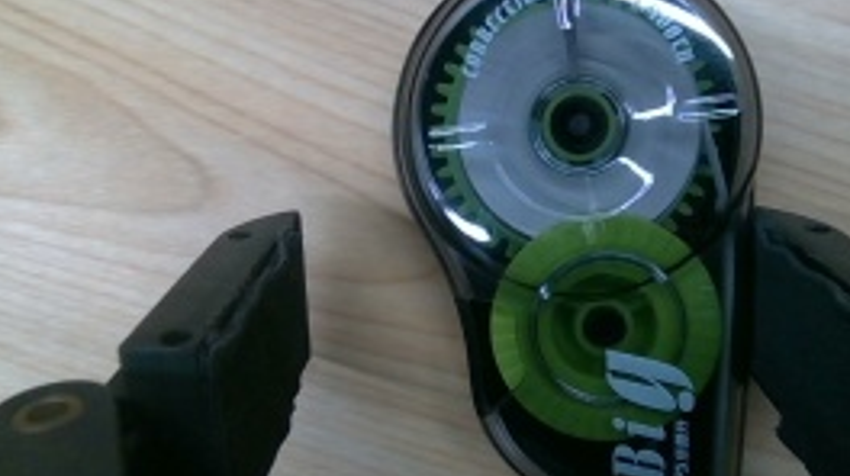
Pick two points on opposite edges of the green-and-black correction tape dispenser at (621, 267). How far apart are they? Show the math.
Real size ≈ 3.7 cm
Edge pixels: (443, 260), (749, 273)
Size in the image = sqrt((749 - 443)^2 + (273 - 260)^2) = 306 px
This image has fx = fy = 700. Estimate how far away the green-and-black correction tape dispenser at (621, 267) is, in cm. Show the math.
Distance = focal length * real size / size in the image = 700 * 3.7 / 306 = 8.5 cm
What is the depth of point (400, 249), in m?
0.110
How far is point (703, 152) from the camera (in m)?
0.081
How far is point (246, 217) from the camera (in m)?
0.112
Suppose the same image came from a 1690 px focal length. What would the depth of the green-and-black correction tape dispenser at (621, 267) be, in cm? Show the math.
Distance = focal length * real size / size in the image = 1690 * 3.7 / 306 = 20.4 cm
